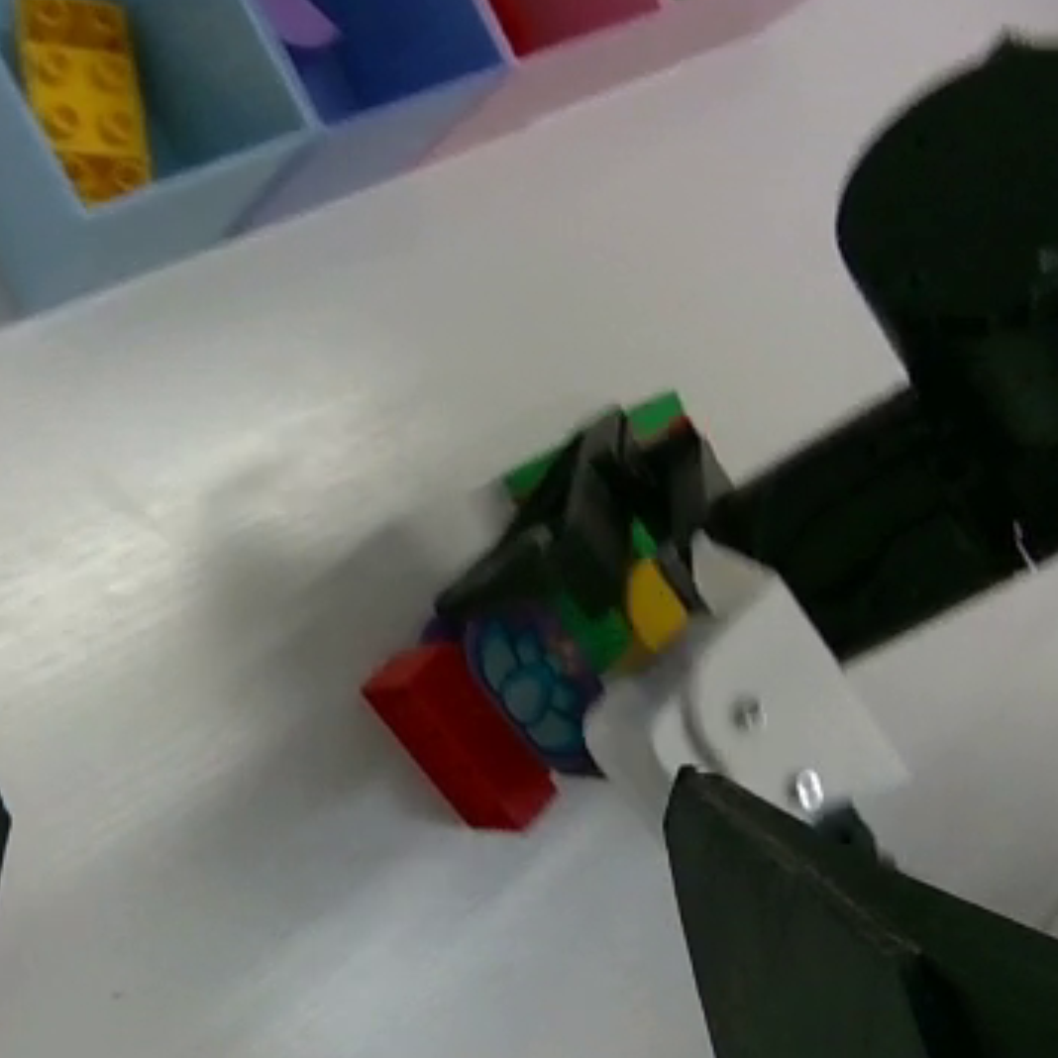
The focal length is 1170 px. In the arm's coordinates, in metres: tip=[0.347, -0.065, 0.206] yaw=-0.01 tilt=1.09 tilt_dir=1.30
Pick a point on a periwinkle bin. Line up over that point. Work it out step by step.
Periwinkle bin: at (230, 126)
Spot straight below the gripper: (47, 826)
Error right in the image ≈ 0.036 m
Error up in the image ≈ 0.197 m
Image right, in the arm's axes = (cos(yaw), sin(yaw)) = (cos(-0.01), sin(-0.01)) = (1.000, -0.010)
Image up, in the arm's axes = (-sin(yaw), cos(yaw)) = (0.010, 1.000)
Move = error right × image right + error up × image up = 0.036 × (1.000, -0.010) + 0.197 × (0.010, 1.000) = (0.038, 0.197) m
New position = tip + move = (0.347, -0.065) + (0.038, 0.197) = (0.385, 0.132) m
Distance to move = √(0.038² + 0.197²) = 0.201 m
Lined up before the move (within 0.02 m)? 0.201 ≥ 0.02, so no
